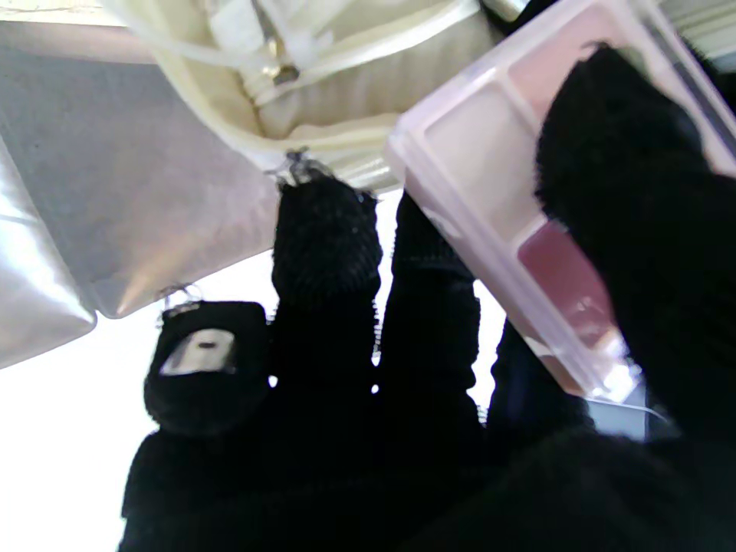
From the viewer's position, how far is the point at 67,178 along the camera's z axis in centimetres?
30.7

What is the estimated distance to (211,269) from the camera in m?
0.377

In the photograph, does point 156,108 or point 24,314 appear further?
point 156,108

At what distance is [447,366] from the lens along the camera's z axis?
121 mm

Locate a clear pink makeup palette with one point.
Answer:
[499, 200]

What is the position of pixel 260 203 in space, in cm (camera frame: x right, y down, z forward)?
(-10.7, -7.3, 42.4)

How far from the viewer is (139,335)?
1.076 ft

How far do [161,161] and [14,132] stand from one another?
0.311 ft

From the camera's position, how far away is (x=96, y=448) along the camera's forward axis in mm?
298

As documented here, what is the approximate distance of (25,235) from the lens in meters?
0.285

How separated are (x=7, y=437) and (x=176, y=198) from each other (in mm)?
201

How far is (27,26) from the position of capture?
30.0 cm

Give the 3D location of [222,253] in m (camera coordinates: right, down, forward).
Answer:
(-0.132, -0.021, 0.388)

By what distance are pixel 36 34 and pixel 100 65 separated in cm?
4.1

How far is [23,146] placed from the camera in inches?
11.46

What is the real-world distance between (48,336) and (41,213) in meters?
0.084
